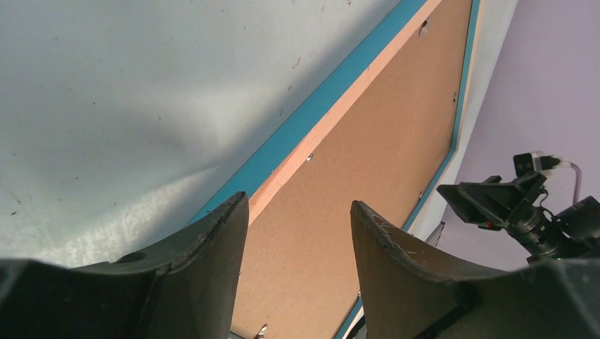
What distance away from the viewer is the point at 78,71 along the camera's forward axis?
97 millimetres

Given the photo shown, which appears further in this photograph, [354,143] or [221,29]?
[354,143]

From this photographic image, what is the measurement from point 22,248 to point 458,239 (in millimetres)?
924

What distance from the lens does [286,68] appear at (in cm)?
16.8

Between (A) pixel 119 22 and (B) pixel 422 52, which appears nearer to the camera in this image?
(A) pixel 119 22

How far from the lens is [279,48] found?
159 mm

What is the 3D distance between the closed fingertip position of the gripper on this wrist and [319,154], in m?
0.07

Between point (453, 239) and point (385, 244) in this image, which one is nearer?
point (385, 244)

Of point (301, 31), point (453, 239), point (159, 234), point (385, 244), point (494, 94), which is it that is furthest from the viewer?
point (453, 239)

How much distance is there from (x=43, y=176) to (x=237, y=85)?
0.276 ft

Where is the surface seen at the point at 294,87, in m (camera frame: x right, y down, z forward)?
(-0.004, -0.049, 0.179)

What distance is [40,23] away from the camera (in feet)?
0.28

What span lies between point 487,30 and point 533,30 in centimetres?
23.1

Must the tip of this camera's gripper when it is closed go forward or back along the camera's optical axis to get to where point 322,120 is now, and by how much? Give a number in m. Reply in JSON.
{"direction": "forward", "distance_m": 0.040}

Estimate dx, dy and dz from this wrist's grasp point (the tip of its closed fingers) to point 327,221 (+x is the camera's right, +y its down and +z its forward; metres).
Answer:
(0.025, 0.027, 0.117)

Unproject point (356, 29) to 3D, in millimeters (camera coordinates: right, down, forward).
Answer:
(37, -96, 205)

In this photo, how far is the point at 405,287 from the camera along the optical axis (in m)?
0.07

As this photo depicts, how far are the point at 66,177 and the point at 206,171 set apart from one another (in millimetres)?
58

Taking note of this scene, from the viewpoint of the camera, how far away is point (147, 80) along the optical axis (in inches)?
4.50

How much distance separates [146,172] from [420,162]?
0.39 meters

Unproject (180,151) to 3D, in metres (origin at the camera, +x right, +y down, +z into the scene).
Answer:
(-0.055, -0.009, 0.136)

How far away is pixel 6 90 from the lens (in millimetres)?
86

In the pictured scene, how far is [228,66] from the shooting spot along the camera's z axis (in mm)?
139

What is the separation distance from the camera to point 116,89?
0.352 feet

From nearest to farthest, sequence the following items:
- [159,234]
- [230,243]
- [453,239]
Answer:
[230,243], [159,234], [453,239]

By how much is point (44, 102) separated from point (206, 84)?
0.06 metres

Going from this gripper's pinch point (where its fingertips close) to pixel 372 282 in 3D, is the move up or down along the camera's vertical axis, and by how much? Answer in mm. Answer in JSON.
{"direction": "down", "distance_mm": 19}
